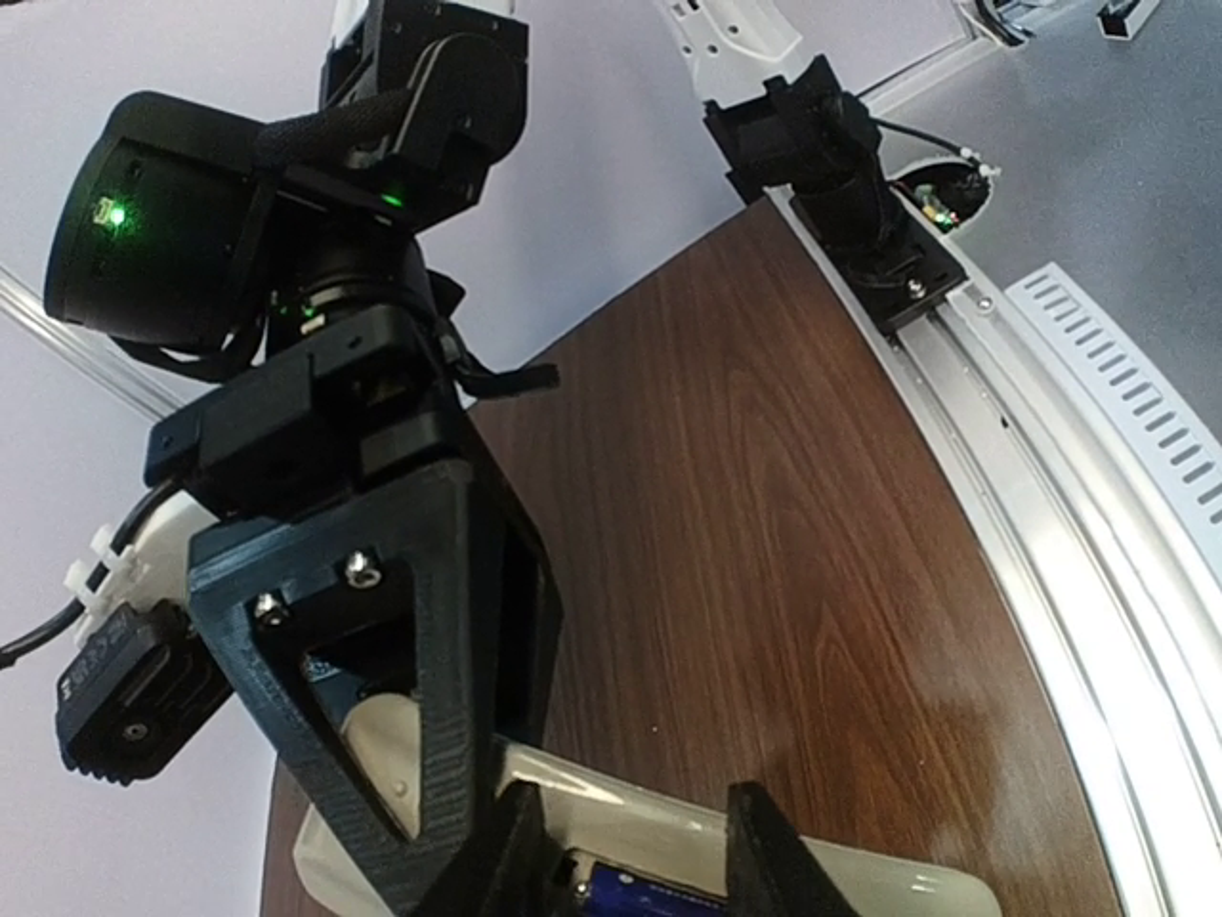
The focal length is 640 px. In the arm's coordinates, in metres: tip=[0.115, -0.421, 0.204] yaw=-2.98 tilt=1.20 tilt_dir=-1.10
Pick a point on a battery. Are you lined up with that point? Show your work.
Battery: at (617, 893)
Spot straight below the gripper: (647, 812)
Gap right in the picture ≈ -0.004 m
Gap up in the picture ≈ -0.014 m
Picture right, in the arm's axes = (cos(yaw), sin(yaw)) = (cos(-2.98), sin(-2.98)) = (-0.987, -0.161)
Picture up, in the arm's axes = (-sin(yaw), cos(yaw)) = (0.161, -0.987)
Move = gap right × picture right + gap up × picture up = -0.004 × (-0.987, -0.161) + (-0.014) × (0.161, -0.987) = (0.002, 0.014) m
New position = tip + move = (0.115, -0.421) + (0.002, 0.014) = (0.117, -0.407) m
Distance to move = √(0.002² + 0.014²) = 0.014 m
Lined up (within 0.02 m)? 0.014 < 0.02, so yes
